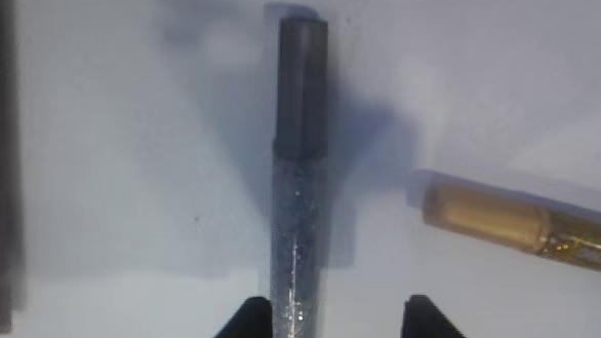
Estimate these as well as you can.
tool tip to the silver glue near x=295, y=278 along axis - 22 mm.
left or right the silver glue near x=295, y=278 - Left.
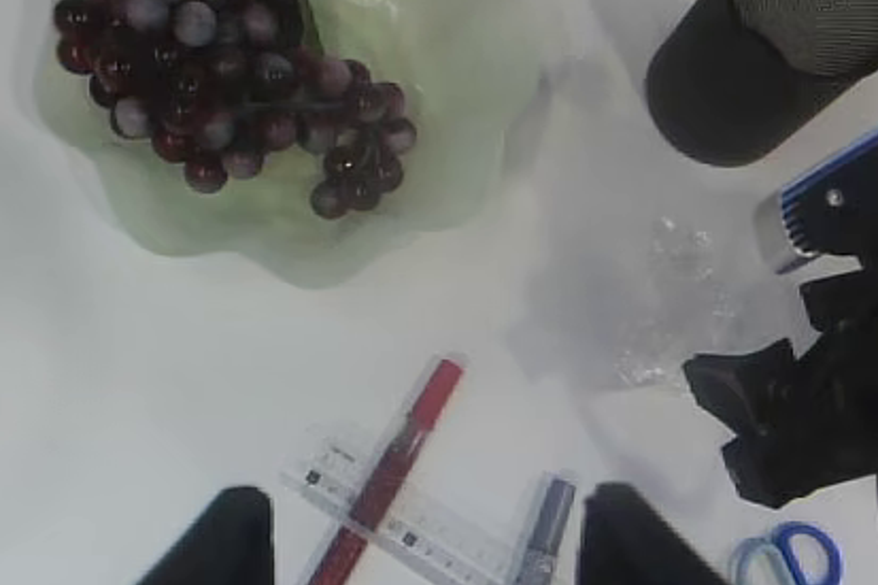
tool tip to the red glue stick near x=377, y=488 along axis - 300 mm.
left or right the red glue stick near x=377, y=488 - Left.
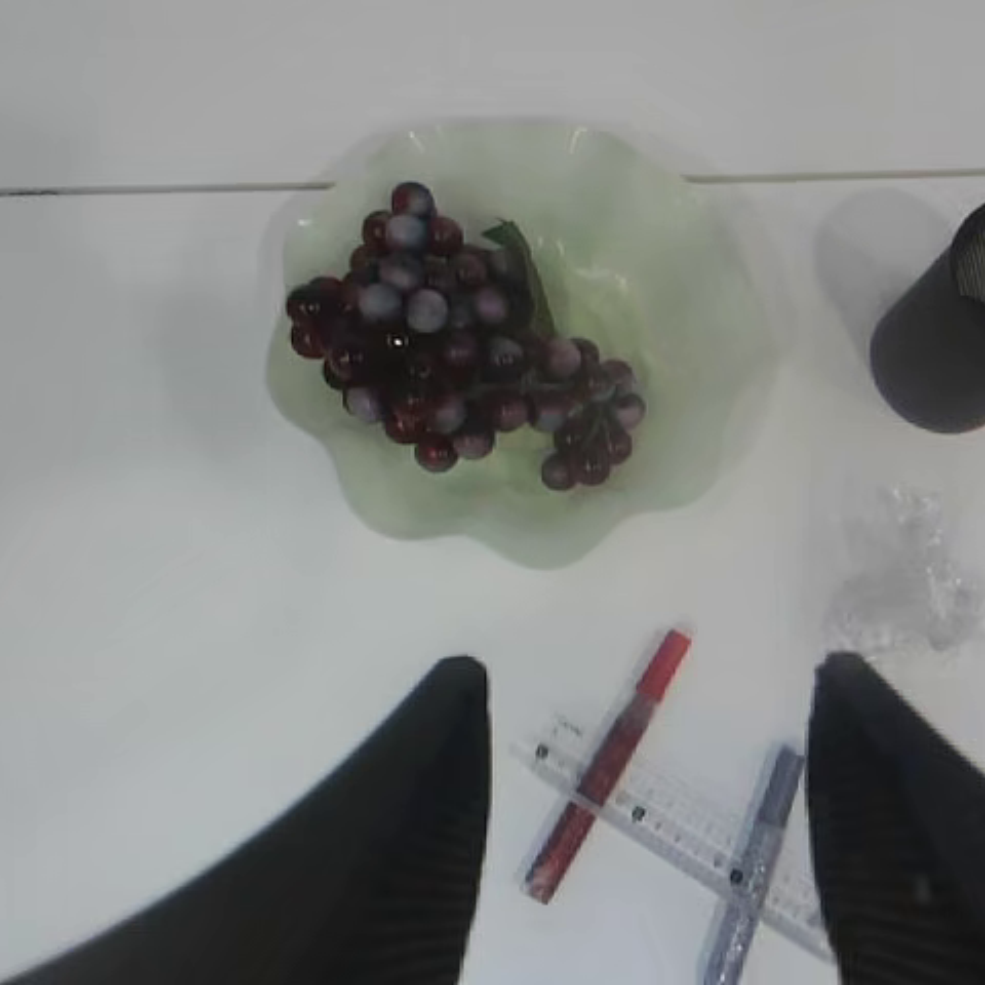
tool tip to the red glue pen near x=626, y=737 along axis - 279 mm.
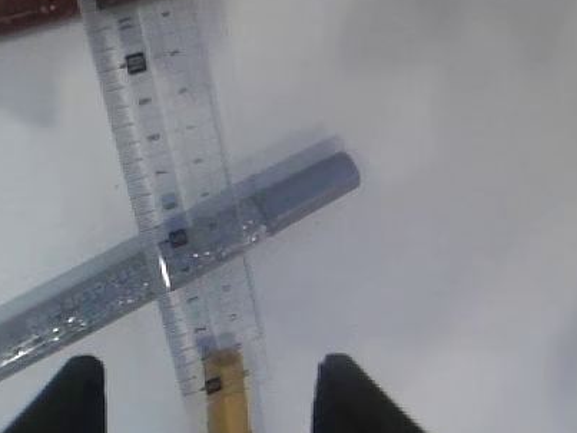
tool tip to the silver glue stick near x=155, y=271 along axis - 85 mm.
